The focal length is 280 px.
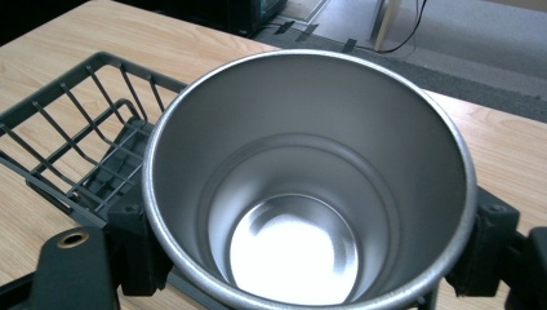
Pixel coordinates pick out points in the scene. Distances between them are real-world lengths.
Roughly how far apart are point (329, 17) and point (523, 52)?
100.1 cm

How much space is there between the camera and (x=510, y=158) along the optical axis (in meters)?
0.260

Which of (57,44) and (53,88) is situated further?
(57,44)

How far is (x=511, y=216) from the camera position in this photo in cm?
6.2

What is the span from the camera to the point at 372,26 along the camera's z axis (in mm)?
1571

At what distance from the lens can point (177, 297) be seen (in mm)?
192

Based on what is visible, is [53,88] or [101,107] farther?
[101,107]

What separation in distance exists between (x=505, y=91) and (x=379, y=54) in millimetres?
570

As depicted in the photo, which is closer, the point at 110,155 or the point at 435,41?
the point at 110,155

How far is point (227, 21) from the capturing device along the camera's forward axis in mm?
1414

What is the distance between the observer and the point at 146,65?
35.2 cm

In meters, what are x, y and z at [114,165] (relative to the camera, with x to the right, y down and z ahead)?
(-0.127, 0.009, 0.223)

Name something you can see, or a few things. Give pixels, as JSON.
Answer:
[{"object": "steel cup", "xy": [310, 194]}]

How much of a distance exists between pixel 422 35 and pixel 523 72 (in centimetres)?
49.2

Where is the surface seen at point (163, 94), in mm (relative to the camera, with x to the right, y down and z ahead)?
(-125, -68, 320)

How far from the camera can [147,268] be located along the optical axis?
70 millimetres

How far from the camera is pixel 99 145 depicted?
27.3cm

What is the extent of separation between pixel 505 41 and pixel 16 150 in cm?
197.8
